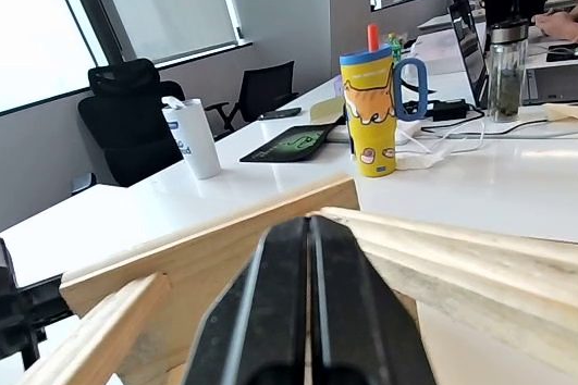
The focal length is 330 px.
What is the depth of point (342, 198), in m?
0.202
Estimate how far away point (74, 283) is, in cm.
17.8
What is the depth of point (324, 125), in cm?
96.6
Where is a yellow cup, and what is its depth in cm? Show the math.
Pixel: (372, 87)
Opposite edges: (380, 49), (396, 168)
Apparent size = √((396 - 380)² + (168 - 49)²) = 120 px
True size ≈ 20.1 cm
Depth = focal length · true size / apparent size = 330 · 20.1 / 120 = 55.3 cm
